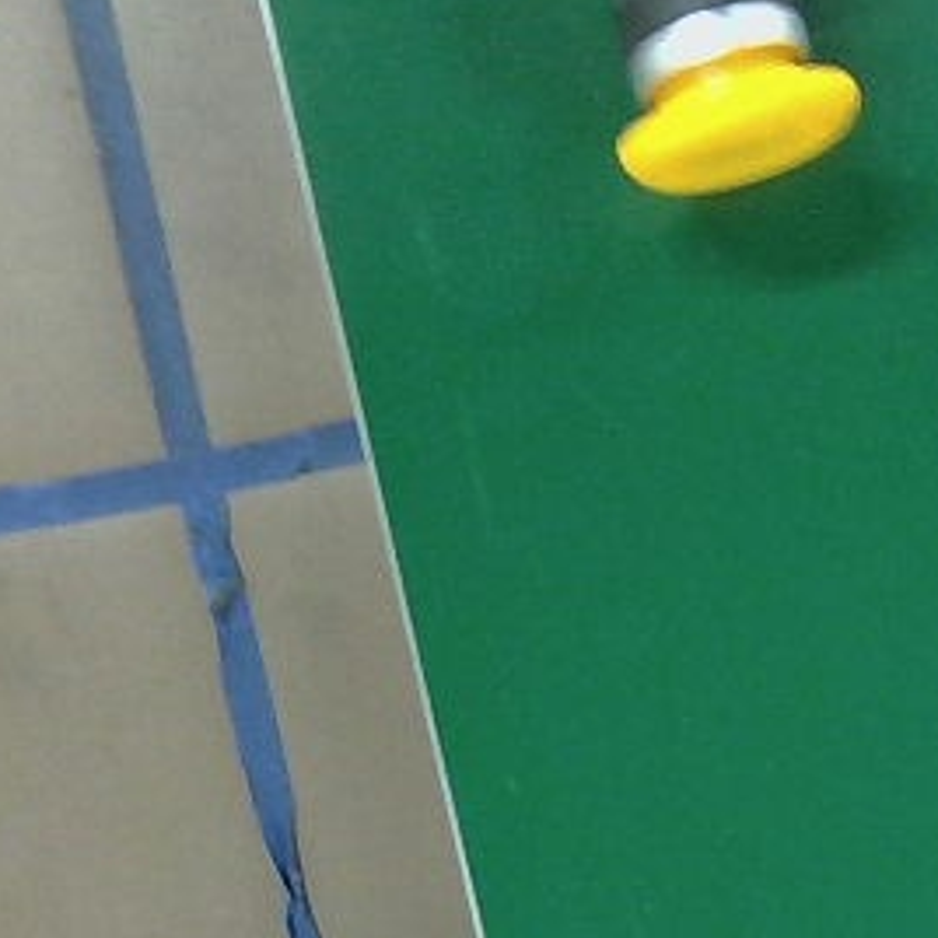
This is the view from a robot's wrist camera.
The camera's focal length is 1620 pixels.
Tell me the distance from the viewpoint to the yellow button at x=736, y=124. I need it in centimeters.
about 24.4 cm
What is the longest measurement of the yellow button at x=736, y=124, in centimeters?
about 3.7 cm
